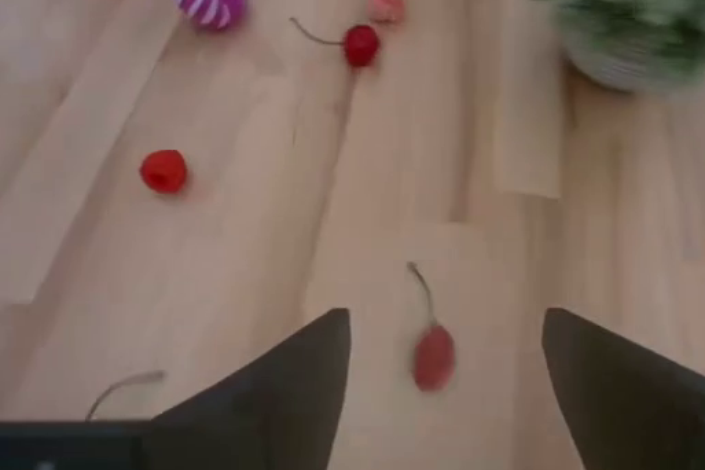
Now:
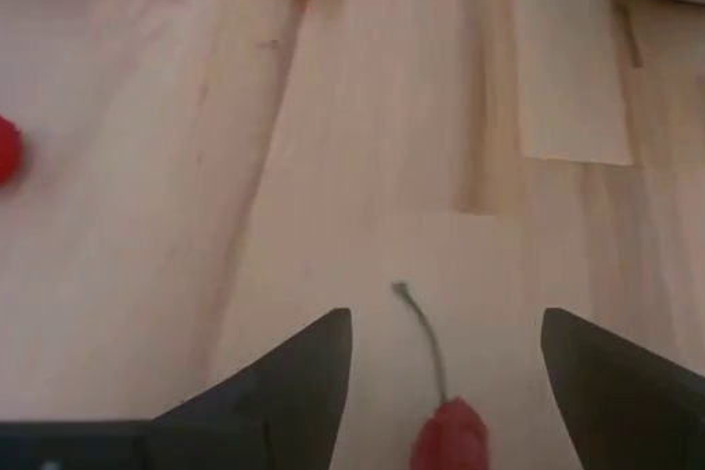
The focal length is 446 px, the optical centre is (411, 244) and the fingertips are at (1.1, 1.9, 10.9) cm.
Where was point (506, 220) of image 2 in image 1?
[478, 232]
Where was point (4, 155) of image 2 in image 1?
[176, 176]
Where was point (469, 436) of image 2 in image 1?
[444, 346]
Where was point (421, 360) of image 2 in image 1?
[419, 306]
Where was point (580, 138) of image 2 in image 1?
[529, 179]
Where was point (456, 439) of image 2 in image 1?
[437, 347]
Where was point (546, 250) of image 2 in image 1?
[500, 250]
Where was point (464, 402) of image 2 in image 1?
[444, 329]
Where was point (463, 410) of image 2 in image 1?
[443, 332]
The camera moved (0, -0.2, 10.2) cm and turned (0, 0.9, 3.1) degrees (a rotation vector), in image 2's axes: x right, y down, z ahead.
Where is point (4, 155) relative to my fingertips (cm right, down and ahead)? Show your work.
Match in image 1: (176, 176)
Lens distortion: small
Corrected for the turn = (176, 176) rotated by (0, -0.9, -3.1) degrees = (164, 189)
Disparity in x = 164 - 4 = 160 px
Pixels from centre = 164 - 411 = -247 px
Depth = (focal length · move right - pixels from centre · move ahead) / disparity = (446 · 0 - (-247) · 10.2) / 160 = (0 - (-2519.4)) / 160 = 2519.4 / 160 = 15.7 cm
Right of the camera ≈ -14.5 cm
Down from the camera ≈ -3.2 cm
Offset = (right, down, depth) - fingertips = (-14.5, -3.2, 15.7) - (1.1, 1.9, 10.9) = (-15.6, -5.1, 4.8) cm
Between the fingers? no
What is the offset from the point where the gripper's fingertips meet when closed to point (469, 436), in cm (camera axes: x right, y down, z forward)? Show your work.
Match in image 1: (444, 346)
Lens distortion: small
Corrected for the turn = (444, 346) rotated by (0, -0.9, -3.1) degrees = (442, 344)
Disparity in y = 344 - 436 = -92 px
Pixels from centre = 344 - 244 = 100 px
Depth = (focal length · move down - pixels from centre · move ahead) / disparity = (446 · (-0.2) - 100 · 10.2) / (-92) = (-89.2 - 1020) / (-92) = -1109.2 / (-92) = 12.1 cm
Right of the camera = (x - centre x) · depth / focal length = (469 - 411) · 12.1 / 446 = 1.6 cm
Down from the camera = (y - centre y) · depth / focal length = (436 - 244) · 12.1 / 446 = 5.2 cm
Offset = (right, down, depth) - fingertips = (1.6, 5.2, 12.1) - (1.1, 1.9, 10.9) = (0.5, 3.3, 1.2) cm
Between the fingers? no
